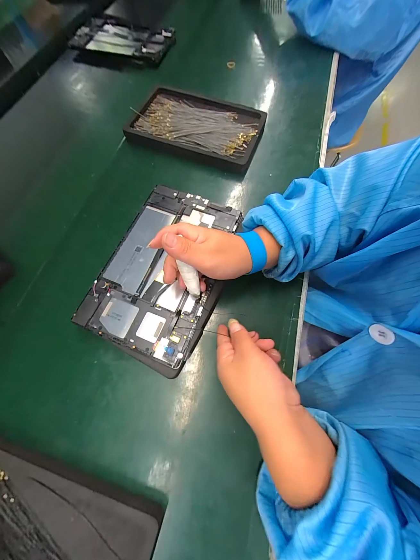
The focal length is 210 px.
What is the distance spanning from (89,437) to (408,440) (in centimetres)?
31.2

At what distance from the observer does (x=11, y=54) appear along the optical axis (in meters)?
0.806

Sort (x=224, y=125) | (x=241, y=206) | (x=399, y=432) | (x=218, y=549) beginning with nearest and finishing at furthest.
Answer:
(x=399, y=432), (x=218, y=549), (x=241, y=206), (x=224, y=125)

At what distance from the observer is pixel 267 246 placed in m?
0.232

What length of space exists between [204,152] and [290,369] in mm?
387

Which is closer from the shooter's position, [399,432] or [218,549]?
[399,432]

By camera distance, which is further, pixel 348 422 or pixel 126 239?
pixel 126 239

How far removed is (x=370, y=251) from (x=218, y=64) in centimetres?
99.4

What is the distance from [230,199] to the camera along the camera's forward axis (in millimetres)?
358

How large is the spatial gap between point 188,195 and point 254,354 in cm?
25.3

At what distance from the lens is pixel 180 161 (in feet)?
1.263

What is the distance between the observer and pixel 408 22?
0.477 meters

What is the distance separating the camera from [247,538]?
0.209 m

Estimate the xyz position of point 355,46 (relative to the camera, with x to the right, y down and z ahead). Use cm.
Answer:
(34.9, -56.1, 49.5)

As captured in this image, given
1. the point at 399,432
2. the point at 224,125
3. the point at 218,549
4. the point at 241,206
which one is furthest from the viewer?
the point at 224,125

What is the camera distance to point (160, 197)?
1.070 feet

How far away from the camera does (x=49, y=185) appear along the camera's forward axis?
91.3cm

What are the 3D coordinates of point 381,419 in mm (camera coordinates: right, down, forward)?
(153, 124, 183)

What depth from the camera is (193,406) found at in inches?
9.82

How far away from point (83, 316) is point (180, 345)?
0.424 ft

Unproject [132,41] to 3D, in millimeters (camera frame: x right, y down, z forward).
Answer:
(-208, -640, 553)

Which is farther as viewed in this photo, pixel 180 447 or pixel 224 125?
pixel 224 125

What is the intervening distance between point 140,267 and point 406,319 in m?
0.289
